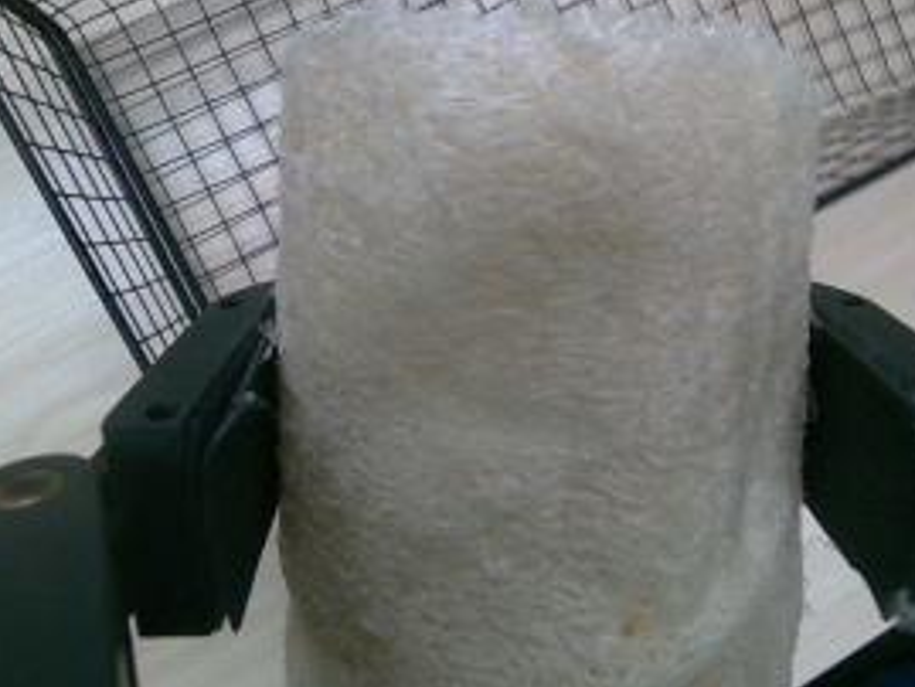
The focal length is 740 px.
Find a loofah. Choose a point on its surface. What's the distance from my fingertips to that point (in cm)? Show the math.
Where the fingertips would meet: at (526, 331), depth ≈ 11.4 cm
Loofah: at (542, 348), depth ≈ 6.9 cm
Forward = object depth - fingertip depth = 6.9 - 11.4 = -4.5 cm
Right of the fingertips ≈ -0.2 cm
Down from the fingertips ≈ -0.1 cm
Total distance = √(forward² + right² + down²) = √((-4.5)² + (-0.2)² + (-0.1)²) = 4.5 cm
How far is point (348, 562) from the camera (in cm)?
7.6
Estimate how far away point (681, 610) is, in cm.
7.2
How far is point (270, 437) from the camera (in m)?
0.080
